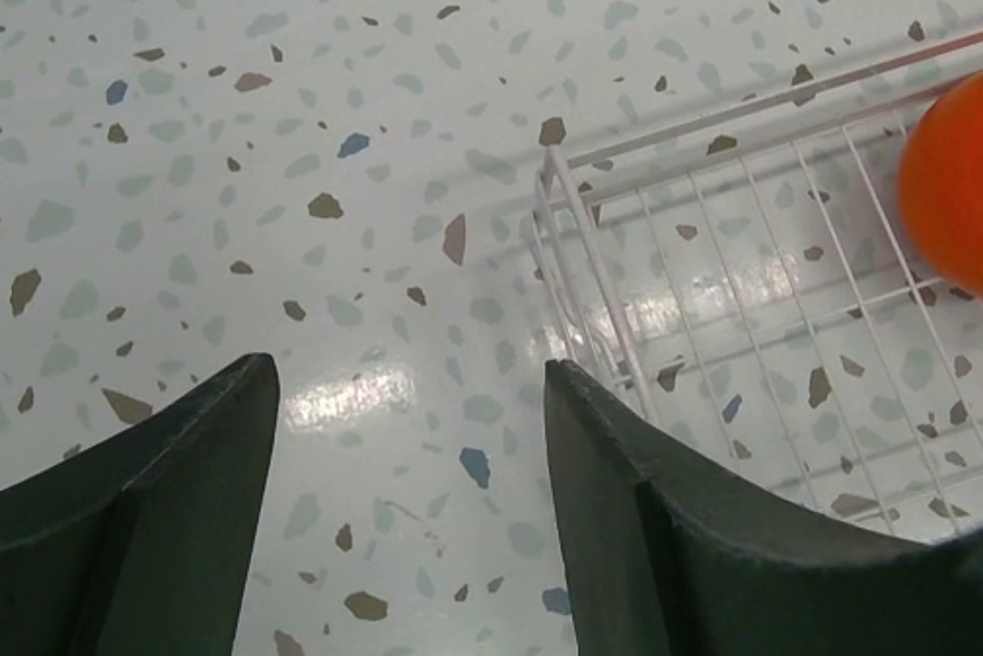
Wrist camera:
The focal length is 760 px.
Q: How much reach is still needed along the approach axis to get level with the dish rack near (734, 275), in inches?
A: 6.7 in ahead.
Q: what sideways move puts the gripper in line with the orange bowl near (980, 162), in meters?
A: Looks like 0.224 m to the right.
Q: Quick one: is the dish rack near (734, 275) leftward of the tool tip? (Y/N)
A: N
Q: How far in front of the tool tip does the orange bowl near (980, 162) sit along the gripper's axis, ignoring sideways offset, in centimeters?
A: About 14.6 cm, forward only.
